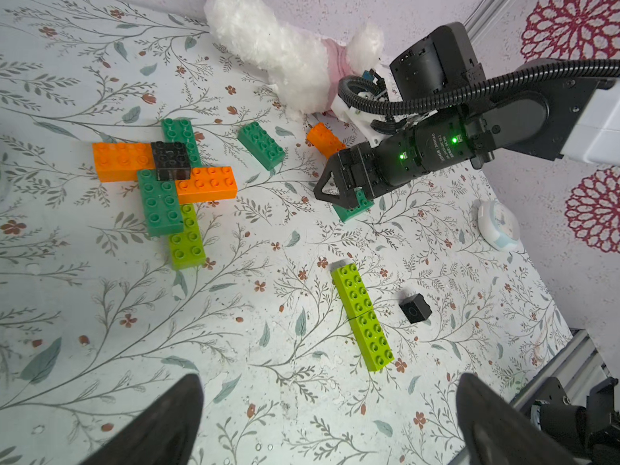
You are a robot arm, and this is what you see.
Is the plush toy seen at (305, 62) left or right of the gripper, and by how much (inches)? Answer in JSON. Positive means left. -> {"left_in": 1.5}
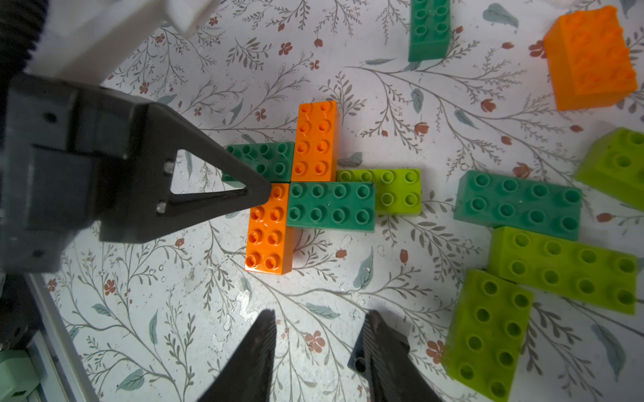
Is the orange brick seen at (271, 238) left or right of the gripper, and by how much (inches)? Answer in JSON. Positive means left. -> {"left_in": 1.5}
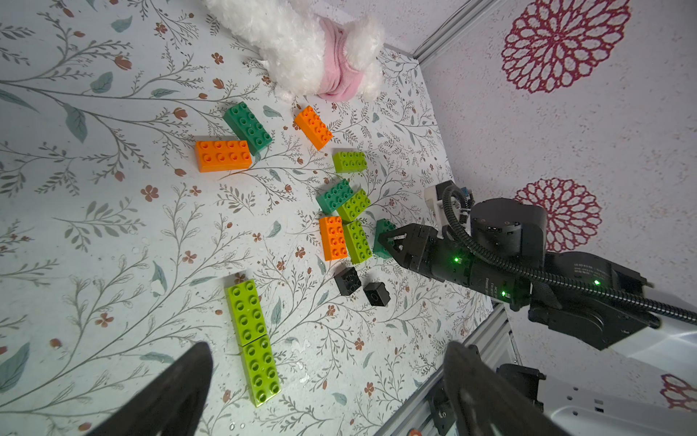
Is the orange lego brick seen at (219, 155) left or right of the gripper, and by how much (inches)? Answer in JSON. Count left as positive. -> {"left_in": 5.5}
